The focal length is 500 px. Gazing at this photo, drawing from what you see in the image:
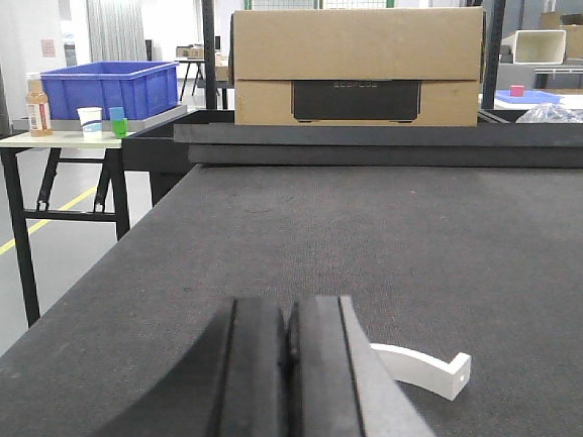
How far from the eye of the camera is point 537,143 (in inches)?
37.44

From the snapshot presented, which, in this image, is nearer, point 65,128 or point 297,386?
point 297,386

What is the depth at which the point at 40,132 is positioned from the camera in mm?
1424

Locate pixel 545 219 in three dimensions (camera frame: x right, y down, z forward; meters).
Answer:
(0.340, 0.001, 0.688)

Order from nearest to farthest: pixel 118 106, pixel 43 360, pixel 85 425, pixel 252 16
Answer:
pixel 85 425
pixel 43 360
pixel 252 16
pixel 118 106

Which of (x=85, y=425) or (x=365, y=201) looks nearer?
(x=85, y=425)

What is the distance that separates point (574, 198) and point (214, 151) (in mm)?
621

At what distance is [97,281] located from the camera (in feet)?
1.71

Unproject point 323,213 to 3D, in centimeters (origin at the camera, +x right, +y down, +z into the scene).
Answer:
(4.5, -0.7, 70.7)

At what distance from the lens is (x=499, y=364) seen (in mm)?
387

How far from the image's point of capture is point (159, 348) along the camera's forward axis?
1.330 ft

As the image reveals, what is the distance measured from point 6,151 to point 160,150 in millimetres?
502

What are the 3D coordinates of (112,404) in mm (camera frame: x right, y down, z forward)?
(-121, 126, 346)

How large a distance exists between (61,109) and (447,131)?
3.624ft

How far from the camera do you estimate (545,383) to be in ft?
1.21

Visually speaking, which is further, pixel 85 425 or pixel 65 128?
pixel 65 128

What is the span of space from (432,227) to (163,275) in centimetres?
34.6

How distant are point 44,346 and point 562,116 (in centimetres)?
134.6

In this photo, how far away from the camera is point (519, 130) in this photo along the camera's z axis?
94.9 cm

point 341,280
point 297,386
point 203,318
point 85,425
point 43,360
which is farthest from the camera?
point 341,280

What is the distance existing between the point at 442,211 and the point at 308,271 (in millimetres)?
273

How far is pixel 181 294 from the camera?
19.35 inches

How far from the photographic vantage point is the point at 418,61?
93.8 cm
